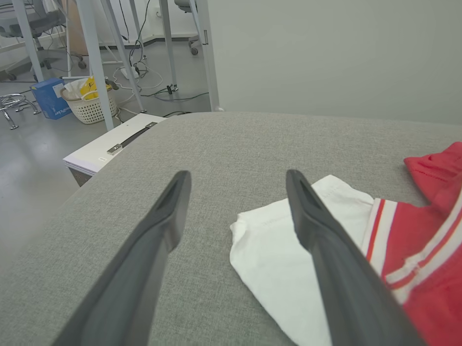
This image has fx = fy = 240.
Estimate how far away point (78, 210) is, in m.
0.275
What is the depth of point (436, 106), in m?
0.523
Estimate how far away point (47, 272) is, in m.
0.211
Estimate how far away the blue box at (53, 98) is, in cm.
129.2
